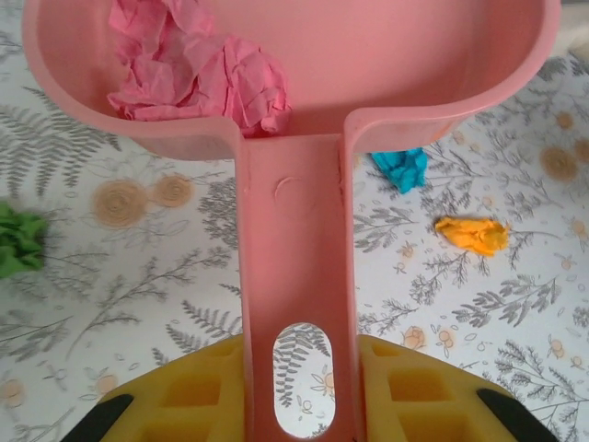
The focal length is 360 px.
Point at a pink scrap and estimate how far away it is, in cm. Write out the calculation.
Location: (190, 71)
Edge pixels: (116, 53), (284, 77)
Span in pixels = sqrt((284 - 116)^2 + (77 - 53)^2) = 170 px
Physical span: about 5.4 cm
Depth = focal length * physical span / span in pixels = 360 * 5.4 / 170 = 11.4 cm
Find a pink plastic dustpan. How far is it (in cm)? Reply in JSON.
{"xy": [385, 74], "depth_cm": 11.4}
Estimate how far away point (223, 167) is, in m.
0.30
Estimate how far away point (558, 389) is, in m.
0.28
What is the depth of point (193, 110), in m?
0.11
